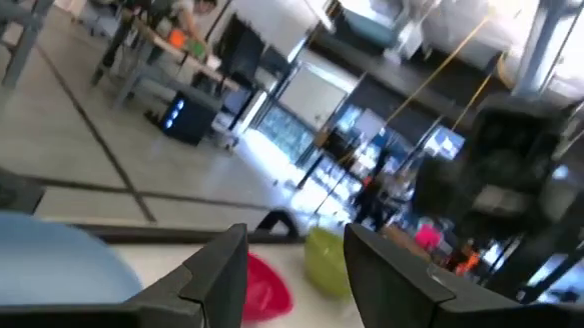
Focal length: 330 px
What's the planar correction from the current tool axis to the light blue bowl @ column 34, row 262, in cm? 22 cm left, then 11 cm down.
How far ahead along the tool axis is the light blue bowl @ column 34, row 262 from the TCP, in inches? Roughly 6 in.
